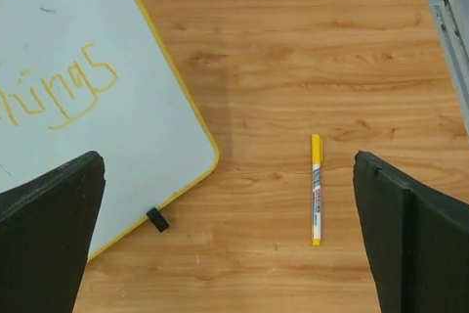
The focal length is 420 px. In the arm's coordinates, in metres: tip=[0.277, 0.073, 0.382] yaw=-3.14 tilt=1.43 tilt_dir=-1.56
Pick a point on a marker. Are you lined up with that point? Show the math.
Marker: pixel (316, 188)
Going straight down, the gripper lands at: (245, 302)
Error right in the image ≈ 0.086 m
Error up in the image ≈ 0.127 m
Image right, in the arm's axes = (cos(yaw), sin(yaw)) = (cos(-3.14), sin(-3.14)) = (-1.000, -0.002)
Image up, in the arm's axes = (-sin(yaw), cos(yaw)) = (0.002, -1.000)
Move = error right × image right + error up × image up = 0.086 × (-1.000, -0.002) + 0.127 × (0.002, -1.000) = (-0.086, -0.127) m
Target = tip + move = (0.277, 0.073) + (-0.086, -0.127) = (0.191, -0.054) m
Distance to move = √((-0.086)² + (-0.127)²) = 0.153 m
Lined up (within 0.02 m)? 0.153 ≥ 0.02, so no
